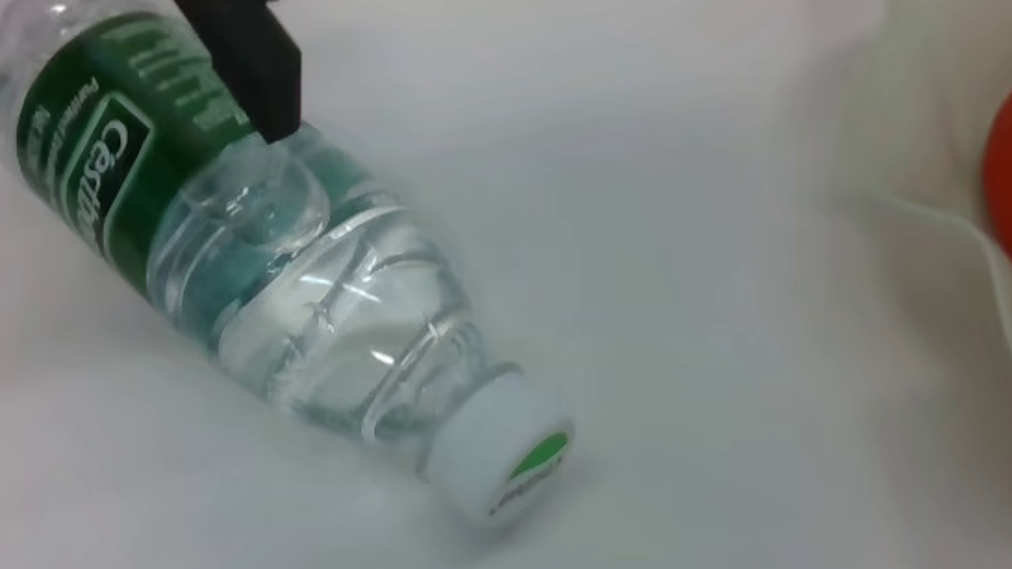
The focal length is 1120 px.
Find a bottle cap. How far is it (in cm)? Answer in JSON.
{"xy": [497, 451], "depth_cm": 23.6}
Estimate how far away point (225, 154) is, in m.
0.26
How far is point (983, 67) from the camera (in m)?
0.30
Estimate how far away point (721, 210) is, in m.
0.32
